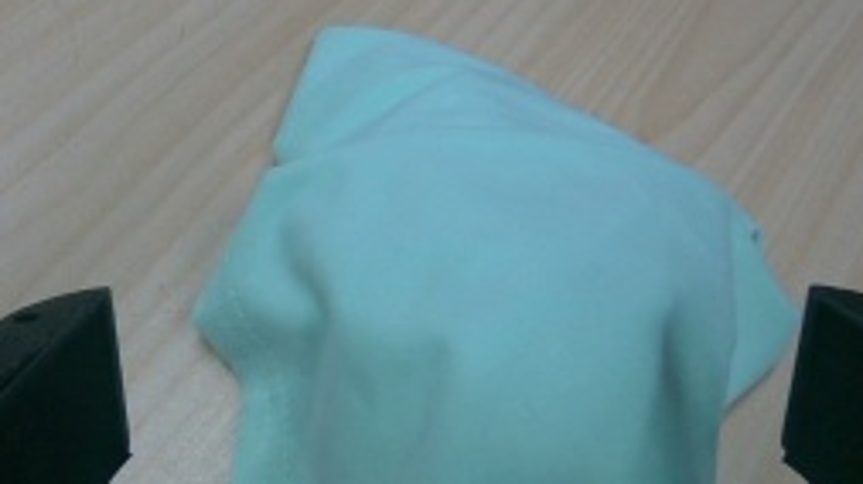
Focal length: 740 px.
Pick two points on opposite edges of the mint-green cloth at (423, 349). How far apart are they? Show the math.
Actual size ≈ 12.3 cm
Edges: (216, 349), (779, 349)
Size in pixels = 779 - 216 = 563 px
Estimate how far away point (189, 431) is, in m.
0.157
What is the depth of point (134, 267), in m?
0.174
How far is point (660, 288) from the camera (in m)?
0.112
